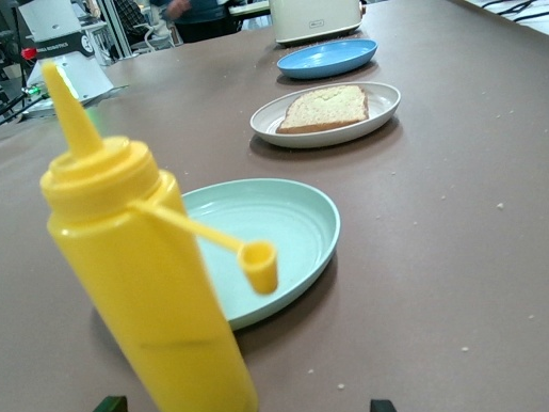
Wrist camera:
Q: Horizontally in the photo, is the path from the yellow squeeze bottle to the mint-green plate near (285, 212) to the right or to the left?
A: right
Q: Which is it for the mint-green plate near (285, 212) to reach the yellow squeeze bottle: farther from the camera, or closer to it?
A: closer
